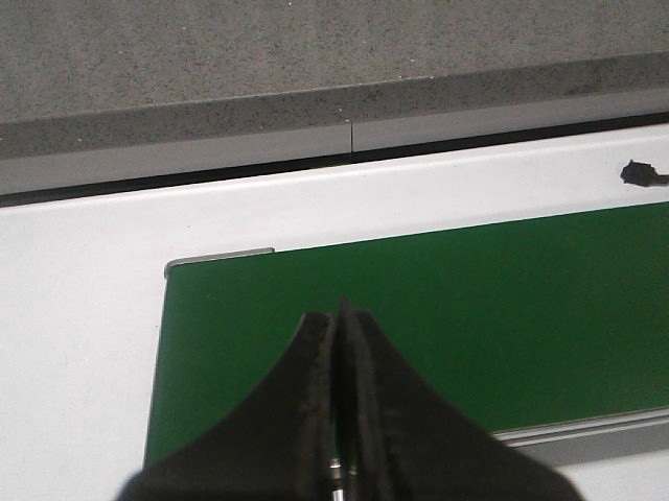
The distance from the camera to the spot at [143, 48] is 54.3 cm.
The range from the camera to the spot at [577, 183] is 50.9 cm.
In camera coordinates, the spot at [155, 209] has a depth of 51.3 cm.
